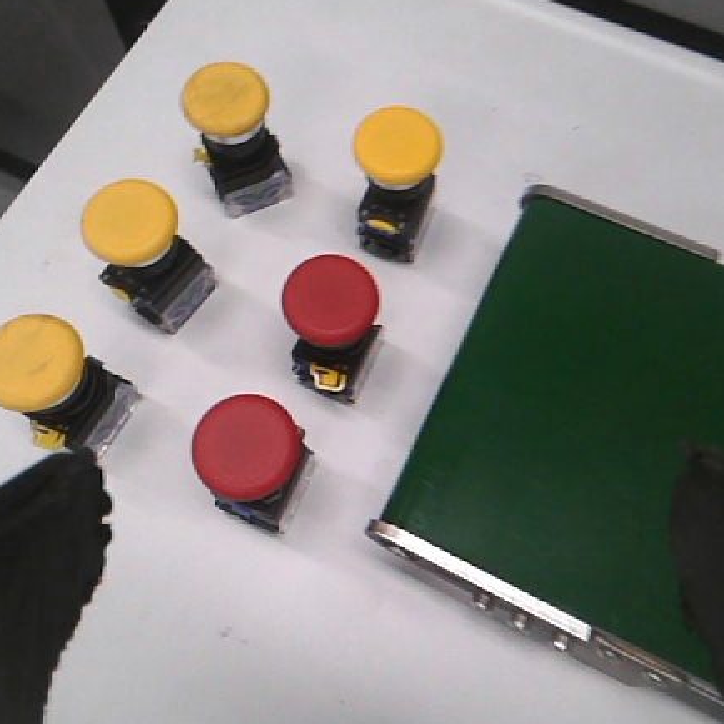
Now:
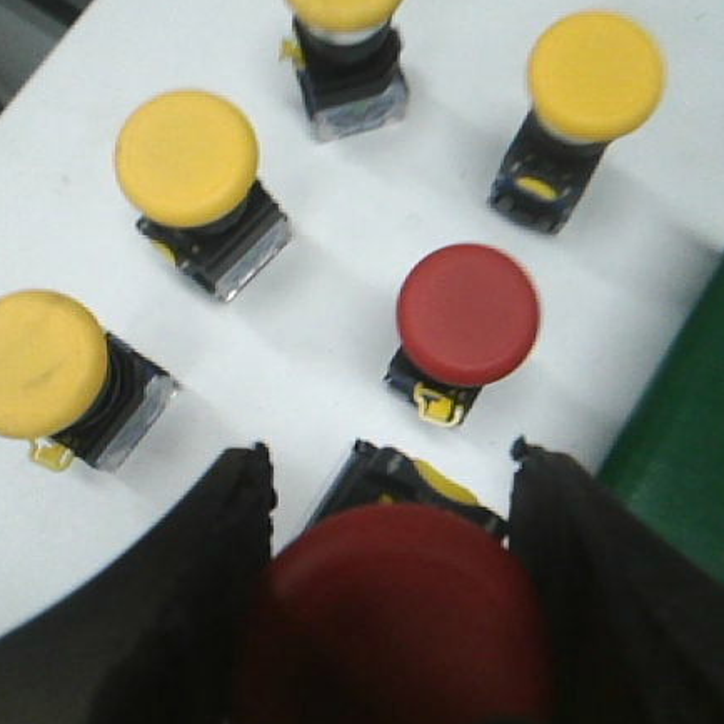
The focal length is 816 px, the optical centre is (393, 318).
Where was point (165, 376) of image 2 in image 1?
[129, 385]
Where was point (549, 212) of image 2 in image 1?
[400, 245]
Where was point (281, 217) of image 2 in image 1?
[205, 266]
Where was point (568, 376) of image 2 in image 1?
[427, 360]
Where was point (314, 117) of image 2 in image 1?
[224, 199]
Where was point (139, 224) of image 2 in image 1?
[102, 277]
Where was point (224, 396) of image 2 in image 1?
[174, 402]
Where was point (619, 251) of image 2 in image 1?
[457, 270]
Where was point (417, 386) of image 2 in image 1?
[311, 365]
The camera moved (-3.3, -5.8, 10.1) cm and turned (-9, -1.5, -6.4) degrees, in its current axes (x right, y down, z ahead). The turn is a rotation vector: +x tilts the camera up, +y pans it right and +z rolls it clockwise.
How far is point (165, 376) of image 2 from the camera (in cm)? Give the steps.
Match in image 1: (129, 385)
Lens distortion: small
Corrected for the turn = (129, 385) rotated by (9, 1.5, 6.4) degrees = (153, 228)
Disparity in y = 228 − 376 = -148 px
Pixels from centre = 228 − 318 = -90 px
Depth = (focal length × move down − pixels from centre × move ahead) / disparity = (816 × (-5.8) − (-90) × 10.1) / (-148) = (-4732.8 − (-909)) / (-148) = -3823.8 / (-148) = 25.8 cm
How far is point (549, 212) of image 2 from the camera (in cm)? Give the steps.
Match in image 1: (400, 245)
Lens distortion: small
Corrected for the turn = (400, 245) rotated by (9, 1.5, 6.4) degrees = (437, 116)
Disparity in x = 437 − 549 = -112 px
Pixels from centre = 437 − 393 = 44 px
Depth = (focal length × move right − pixels from centre × move ahead) / disparity = (816 × (-3.3) − 44 × 10.1) / (-112) = (-2692.8 − 444.4) / (-112) = -3137.2 / (-112) = 28.0 cm
